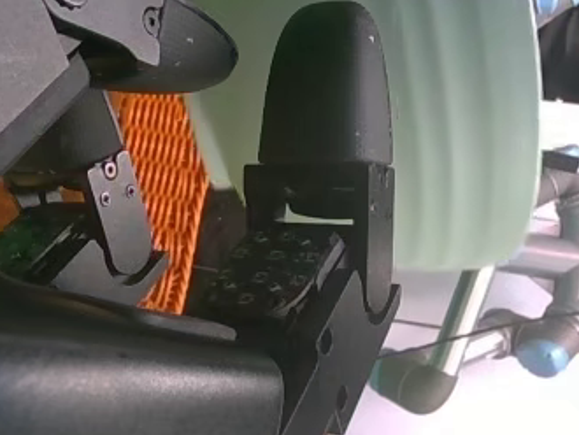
Operator: How far does the surface at (32, 400) lie from the point of view of this shot? Roughly is fine. Answer in a sentence.
Robot: It's 7 centimeters away.
Operator: Find out if the surface at (288, 263) is farther than 6 centimeters from the camera
Write 1 for yes and 0 for no.
Robot: 1
Operator: How much deeper does the surface at (13, 120) sit in the image than the surface at (60, 393)? Roughly is fine. Tell me briefly.
Robot: 3 centimeters more distance.
Operator: So how far away from us is the surface at (409, 281) in this picture? Roughly is fine. Tell me briefly.
Robot: Around 206 centimeters.
Operator: I want to know how far the surface at (32, 355) is from the camera. Roughly is fine. Tell me briefly.
Robot: About 7 centimeters.
Operator: Please report the distance between the lens and the surface at (107, 162). Roughly is fine. Answer in a sentence.
Robot: Its depth is about 16 centimeters.
Operator: Could you tell me how far apart the surface at (409, 281) and the surface at (60, 393) really are? Roughly is fine. Tell me briefly.
Robot: Approximately 203 centimeters.
